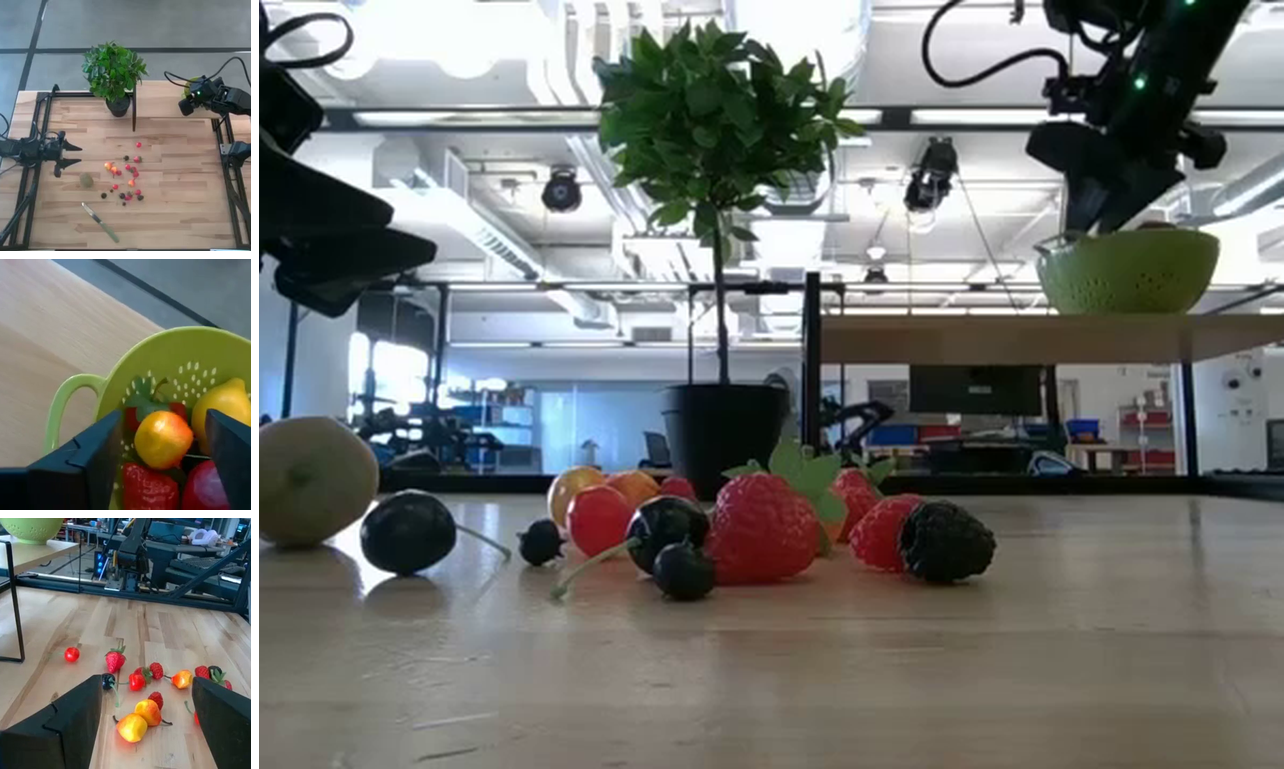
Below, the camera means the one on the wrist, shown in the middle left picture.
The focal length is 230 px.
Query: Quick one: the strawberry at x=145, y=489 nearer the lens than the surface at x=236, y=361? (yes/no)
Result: Yes.
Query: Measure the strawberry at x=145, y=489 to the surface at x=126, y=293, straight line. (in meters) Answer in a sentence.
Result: The real-world distance between the strawberry at x=145, y=489 and the surface at x=126, y=293 is approximately 1.631 m.
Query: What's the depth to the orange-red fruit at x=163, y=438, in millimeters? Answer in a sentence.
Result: The estimated depth of the orange-red fruit at x=163, y=438 from the camera is 132 mm.
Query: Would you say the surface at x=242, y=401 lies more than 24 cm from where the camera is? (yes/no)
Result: No.
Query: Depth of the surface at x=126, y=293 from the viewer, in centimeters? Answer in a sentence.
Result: Looking through the camera, the surface at x=126, y=293 is about 160.3 cm away.
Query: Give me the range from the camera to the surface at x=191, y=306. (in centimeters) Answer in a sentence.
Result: The surface at x=191, y=306 is at a depth of 168.0 cm.
